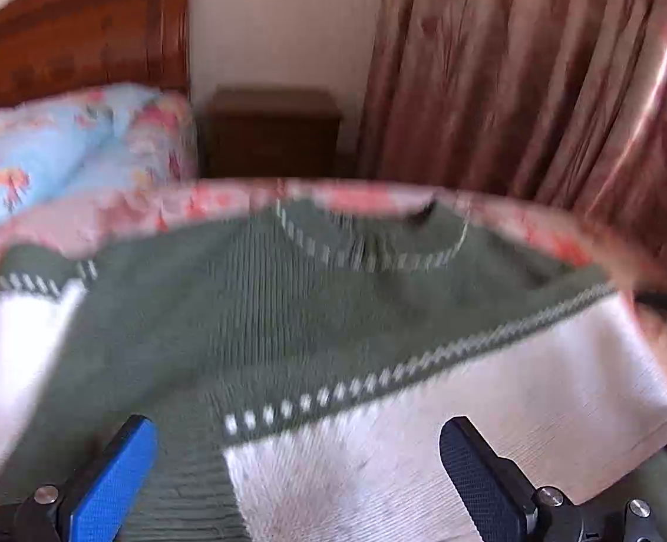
How much farther into the scene does the spot at (307, 17) lie than the spot at (380, 397), in millimeters? A rough figure will do. Don't use digits.
One thousand forty-five millimetres.
depth check: the spot at (225, 163) beyond the spot at (478, 158)?
Yes.
how far away is the spot at (481, 136) from the camera in this shot
[millimeters] A rough figure will do. Don't use digits.
Six hundred ninety-three millimetres.
What depth does the camera see the spot at (79, 280) at, in millimeters? A rough figure will do. Don't use digits.
One hundred seventy-one millimetres.
Along the viewing direction, how far away is the spot at (432, 341), in millimeters? A rough figure will do. Don't use digits.
One hundred eighty-three millimetres.
The spot at (380, 397) is how far from the spot at (307, 17), in millimeters? A rough figure will do. Don't use digits.
One thousand five hundred four millimetres.
Report the point-to-point distance between the spot at (225, 163) and the spot at (432, 341). [millimeters] A rough figure will do. Don't use digits.
One thousand two hundred two millimetres.
